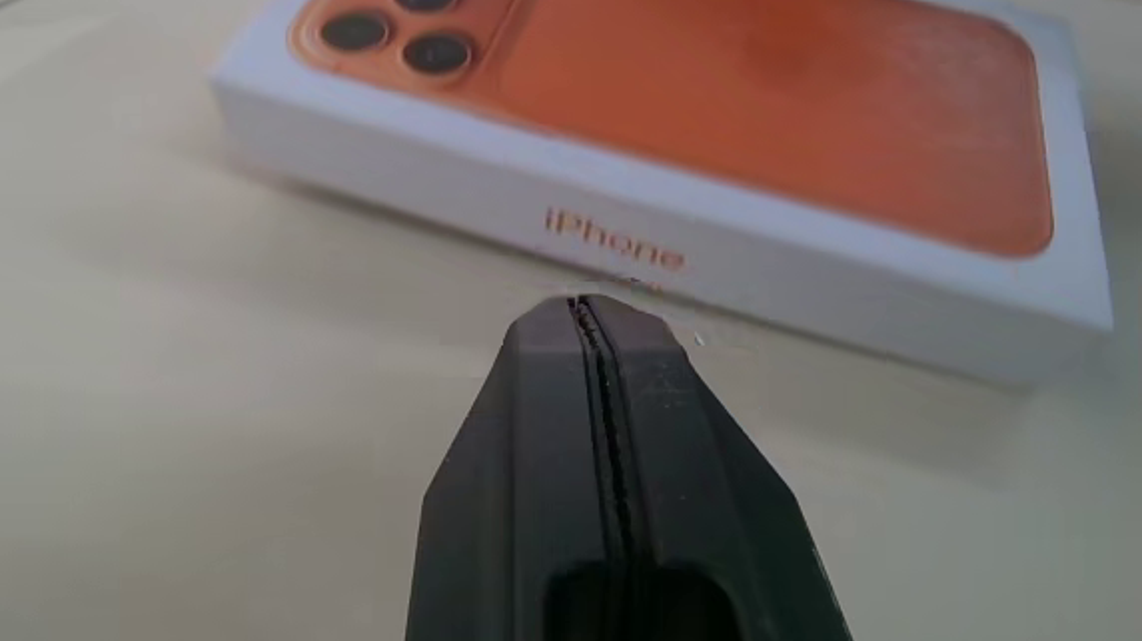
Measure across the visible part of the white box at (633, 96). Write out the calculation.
True span ≈ 18.3 cm
Endpoints: (271, 3), (1097, 216)
Span in the image = sqrt((1097 - 271)^2 + (216 - 3)^2) = 853 px
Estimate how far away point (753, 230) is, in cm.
14.9
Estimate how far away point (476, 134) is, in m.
0.158
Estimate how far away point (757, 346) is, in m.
0.175
